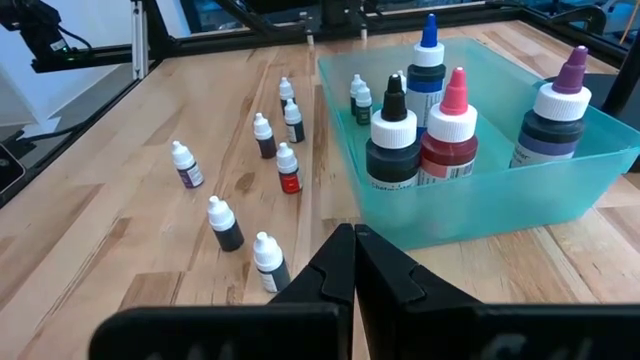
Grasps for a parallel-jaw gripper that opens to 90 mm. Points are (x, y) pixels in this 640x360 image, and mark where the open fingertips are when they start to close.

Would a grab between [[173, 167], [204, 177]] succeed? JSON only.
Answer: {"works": true}

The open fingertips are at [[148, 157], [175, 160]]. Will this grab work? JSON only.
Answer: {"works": false, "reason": "misses"}

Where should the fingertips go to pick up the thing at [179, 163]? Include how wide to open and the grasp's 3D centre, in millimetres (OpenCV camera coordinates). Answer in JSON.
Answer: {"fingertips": [[173, 171], [204, 174]], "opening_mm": 36, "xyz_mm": [-130, -9, 315]}

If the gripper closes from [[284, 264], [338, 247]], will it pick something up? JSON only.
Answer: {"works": false, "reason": "finger_hits_object"}

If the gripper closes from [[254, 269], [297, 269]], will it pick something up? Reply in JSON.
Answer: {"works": true}

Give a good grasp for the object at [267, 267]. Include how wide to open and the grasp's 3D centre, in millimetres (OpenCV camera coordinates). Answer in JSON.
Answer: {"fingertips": [[245, 284], [302, 262]], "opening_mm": 39, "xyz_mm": [-33, 61, 218]}

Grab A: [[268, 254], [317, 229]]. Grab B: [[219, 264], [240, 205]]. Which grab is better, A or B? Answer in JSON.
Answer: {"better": "B", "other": "misses"}

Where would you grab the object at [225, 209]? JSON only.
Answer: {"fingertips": [[202, 243], [252, 221]]}

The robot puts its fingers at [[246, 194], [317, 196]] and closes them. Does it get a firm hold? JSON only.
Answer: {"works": false, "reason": "misses"}

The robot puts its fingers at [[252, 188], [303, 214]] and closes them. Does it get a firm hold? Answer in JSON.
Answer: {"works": false, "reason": "misses"}

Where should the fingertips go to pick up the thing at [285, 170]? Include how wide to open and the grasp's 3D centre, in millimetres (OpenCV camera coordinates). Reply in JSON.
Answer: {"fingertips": [[269, 180], [311, 172]], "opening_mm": 39, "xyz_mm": [-30, -5, 292]}

